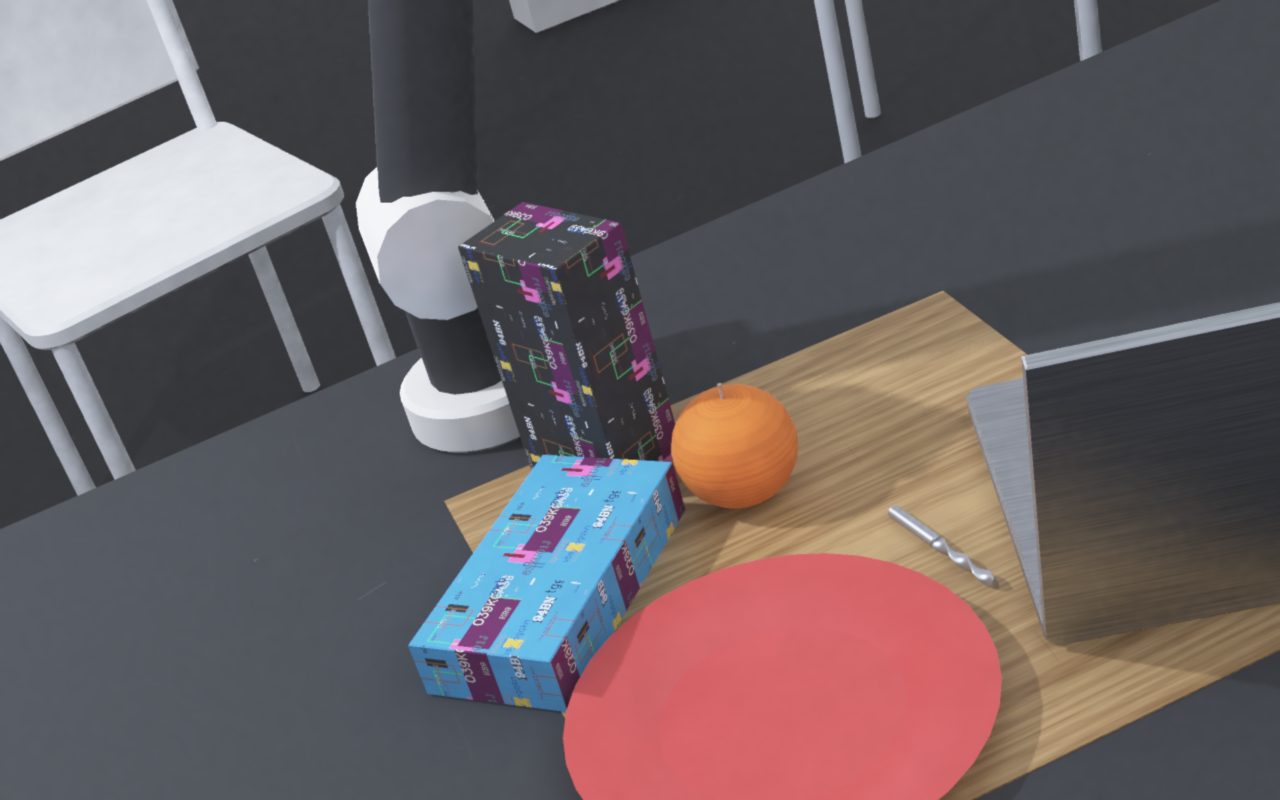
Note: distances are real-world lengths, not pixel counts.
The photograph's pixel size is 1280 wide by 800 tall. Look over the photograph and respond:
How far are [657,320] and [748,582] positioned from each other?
0.338m

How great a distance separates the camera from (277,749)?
973 mm

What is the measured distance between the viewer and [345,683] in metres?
1.008

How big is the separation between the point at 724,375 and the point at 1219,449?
450mm

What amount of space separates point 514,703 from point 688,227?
204.6 cm

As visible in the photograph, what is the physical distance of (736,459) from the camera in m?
1.014

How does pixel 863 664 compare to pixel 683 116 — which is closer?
pixel 863 664

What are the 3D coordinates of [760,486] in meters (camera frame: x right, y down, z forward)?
(0.070, 0.051, 1.024)

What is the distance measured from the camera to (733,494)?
40.38 inches

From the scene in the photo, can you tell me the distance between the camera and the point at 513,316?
1.058 meters

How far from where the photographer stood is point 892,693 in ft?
2.922

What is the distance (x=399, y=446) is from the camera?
3.966 ft

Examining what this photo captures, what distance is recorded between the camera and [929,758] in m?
0.837

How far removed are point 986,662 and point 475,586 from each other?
29.0cm

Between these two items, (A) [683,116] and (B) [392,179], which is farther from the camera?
(A) [683,116]

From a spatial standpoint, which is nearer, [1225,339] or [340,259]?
[1225,339]

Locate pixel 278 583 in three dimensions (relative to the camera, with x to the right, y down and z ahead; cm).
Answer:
(-22.8, 11.6, 110.6)
